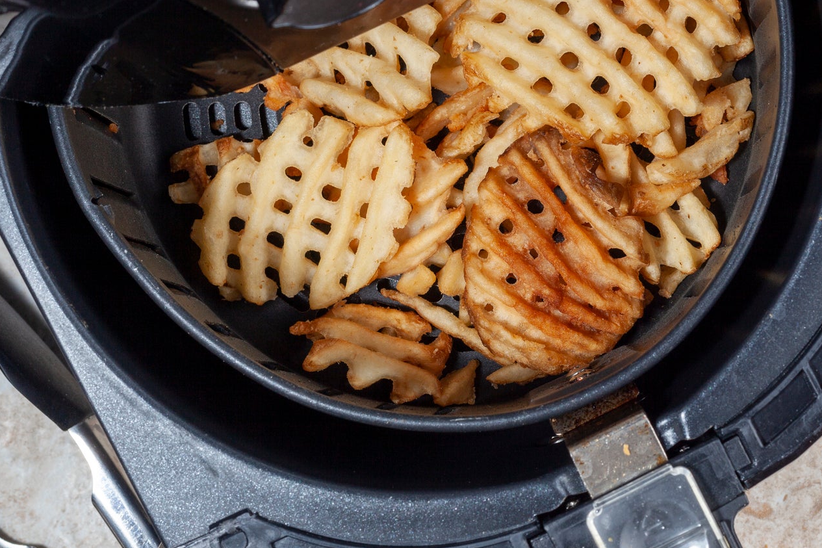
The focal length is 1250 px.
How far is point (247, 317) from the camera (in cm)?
42.3
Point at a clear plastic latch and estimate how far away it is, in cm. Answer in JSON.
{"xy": [663, 545], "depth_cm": 34.7}
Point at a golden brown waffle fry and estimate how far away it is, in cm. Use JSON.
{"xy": [551, 257], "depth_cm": 38.8}
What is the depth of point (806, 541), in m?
0.49
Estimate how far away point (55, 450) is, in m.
0.49
